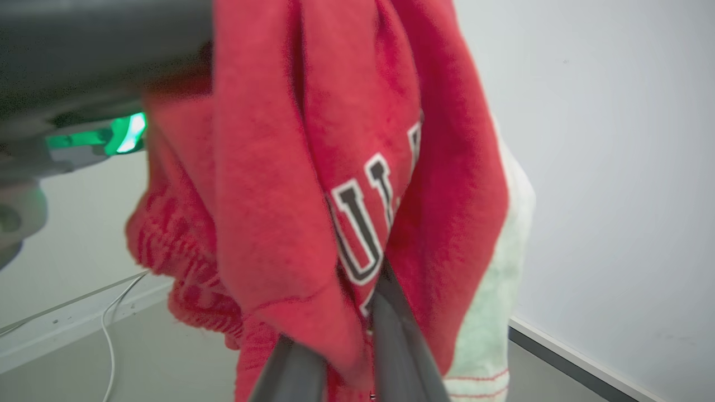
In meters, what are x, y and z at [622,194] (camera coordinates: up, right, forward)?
(0.046, 0.445, 0.435)

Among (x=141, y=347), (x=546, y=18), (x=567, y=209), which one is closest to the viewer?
(x=546, y=18)

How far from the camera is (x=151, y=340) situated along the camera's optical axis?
59.7 cm

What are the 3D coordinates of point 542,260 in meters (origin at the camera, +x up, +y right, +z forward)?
(-0.082, 0.395, 0.569)

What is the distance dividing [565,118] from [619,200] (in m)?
0.166

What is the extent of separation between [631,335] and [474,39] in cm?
64.6

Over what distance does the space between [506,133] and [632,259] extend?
31.6 cm

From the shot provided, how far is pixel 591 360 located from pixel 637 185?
0.383 meters

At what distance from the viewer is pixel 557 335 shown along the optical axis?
1.954ft

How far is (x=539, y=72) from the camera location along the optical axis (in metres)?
0.466

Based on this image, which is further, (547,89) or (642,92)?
(547,89)

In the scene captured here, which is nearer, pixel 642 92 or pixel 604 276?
pixel 642 92

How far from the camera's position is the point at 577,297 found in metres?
0.541

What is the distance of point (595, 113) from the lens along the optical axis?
16.84 inches

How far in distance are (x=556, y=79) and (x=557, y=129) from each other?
8.4cm

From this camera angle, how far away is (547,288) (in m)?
0.581

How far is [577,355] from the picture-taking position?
0.566m

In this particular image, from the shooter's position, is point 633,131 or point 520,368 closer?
point 633,131

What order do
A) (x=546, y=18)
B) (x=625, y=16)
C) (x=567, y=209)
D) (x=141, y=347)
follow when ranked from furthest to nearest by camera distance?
(x=141, y=347), (x=567, y=209), (x=546, y=18), (x=625, y=16)

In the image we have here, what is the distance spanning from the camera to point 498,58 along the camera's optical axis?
1.661 ft

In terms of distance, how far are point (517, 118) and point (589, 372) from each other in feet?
1.830

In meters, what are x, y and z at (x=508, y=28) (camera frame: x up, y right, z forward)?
(0.351, 0.276, 0.478)

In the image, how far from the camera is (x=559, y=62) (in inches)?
17.34
